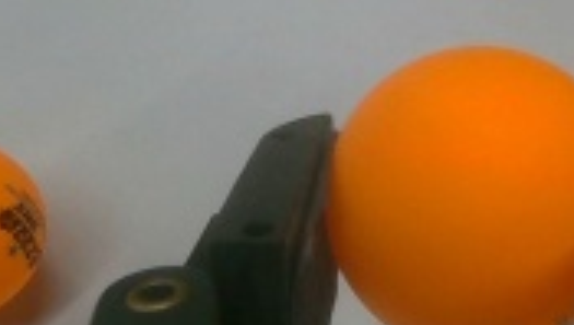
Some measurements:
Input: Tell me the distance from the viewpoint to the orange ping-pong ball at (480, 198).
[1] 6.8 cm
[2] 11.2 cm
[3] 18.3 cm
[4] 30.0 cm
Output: [1]
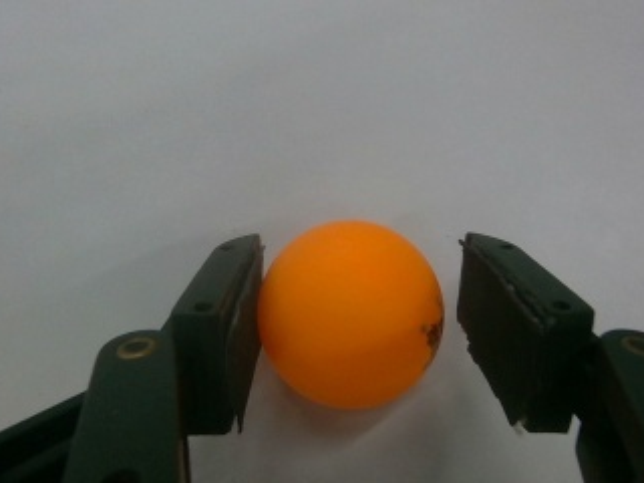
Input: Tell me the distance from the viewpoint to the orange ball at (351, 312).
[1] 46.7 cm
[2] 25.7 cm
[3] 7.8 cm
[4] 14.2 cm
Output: [3]
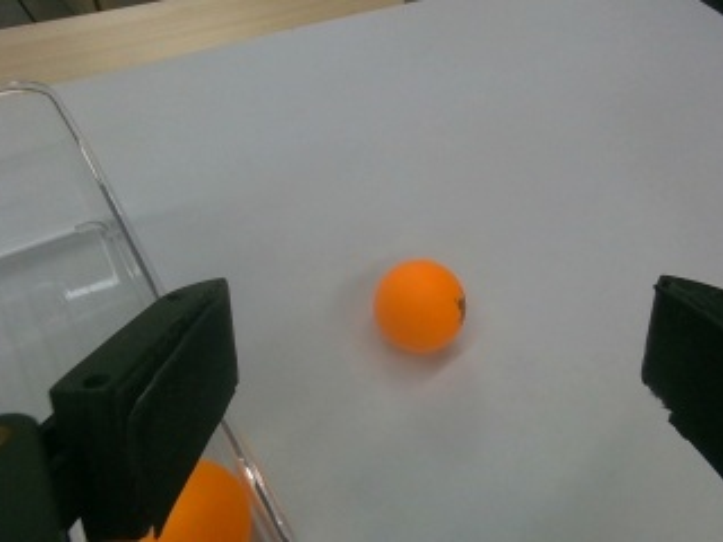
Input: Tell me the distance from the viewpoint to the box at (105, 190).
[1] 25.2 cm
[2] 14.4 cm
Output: [1]
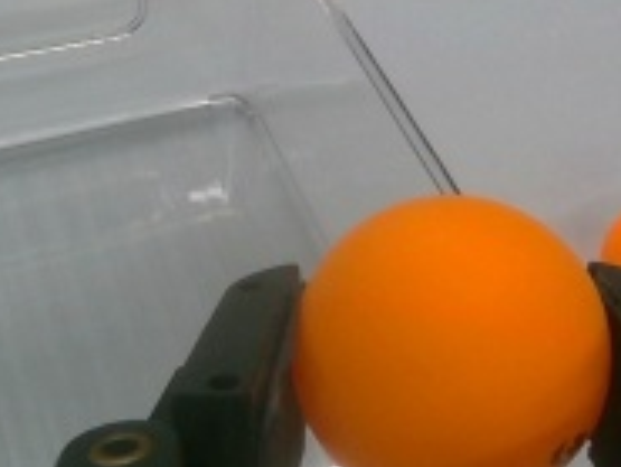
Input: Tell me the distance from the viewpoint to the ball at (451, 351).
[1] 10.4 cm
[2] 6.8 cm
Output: [2]
